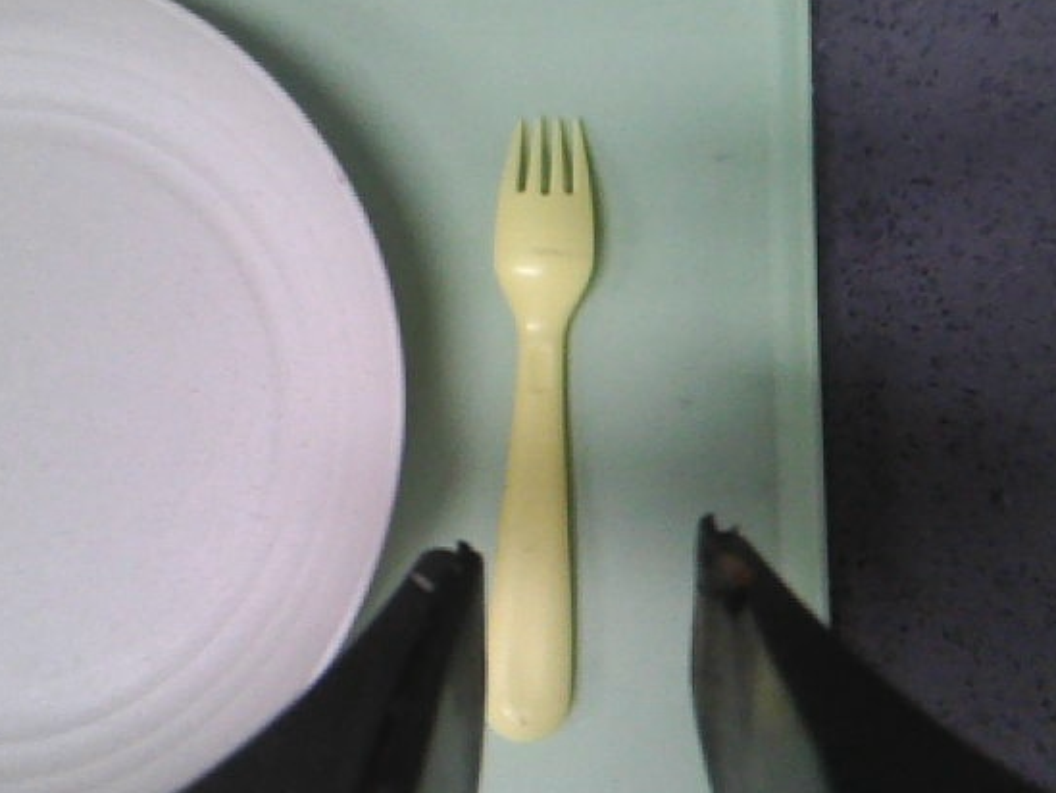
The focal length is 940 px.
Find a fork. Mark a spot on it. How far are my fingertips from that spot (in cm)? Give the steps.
Where the fingertips would meet: pixel (591, 615), depth ≈ 11.7 cm
Fork: pixel (545, 208), depth ≈ 24.3 cm
Forward = object depth - fingertip depth = 24.3 - 11.7 = 12.6 cm
Right of the fingertips ≈ -0.9 cm
Down from the fingertips ≈ -7.0 cm
Distance = sqrt(forward^2 + right^2 + down^2) = sqrt(12.6^2 + (-0.9)^2 + (-7.0)^2) = 14.4 cm
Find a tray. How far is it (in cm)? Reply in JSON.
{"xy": [426, 31], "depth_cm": 25.4}
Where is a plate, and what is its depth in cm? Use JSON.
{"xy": [181, 357], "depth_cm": 24.3}
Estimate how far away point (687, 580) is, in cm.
23.6
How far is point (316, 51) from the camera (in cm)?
25.4
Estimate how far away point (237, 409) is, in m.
0.242
